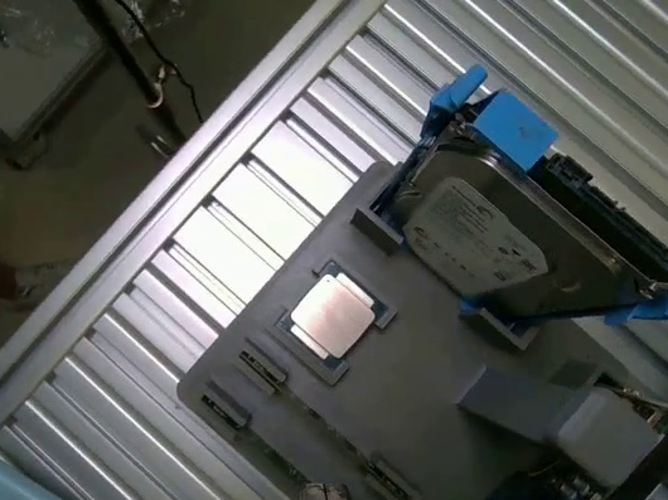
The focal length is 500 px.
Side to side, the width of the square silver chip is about 48 mm.
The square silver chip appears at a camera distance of 309 mm.
